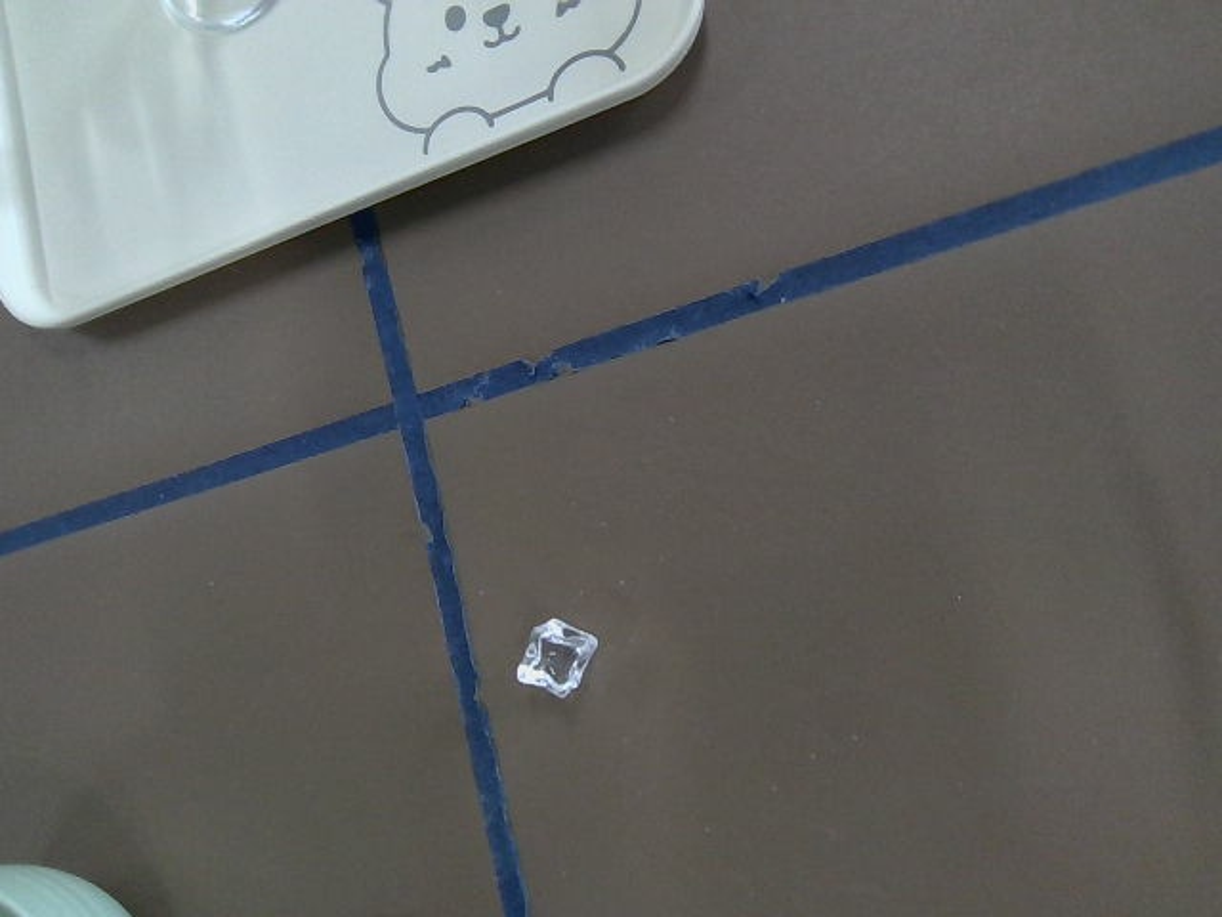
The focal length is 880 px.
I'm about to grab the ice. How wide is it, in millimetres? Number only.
21
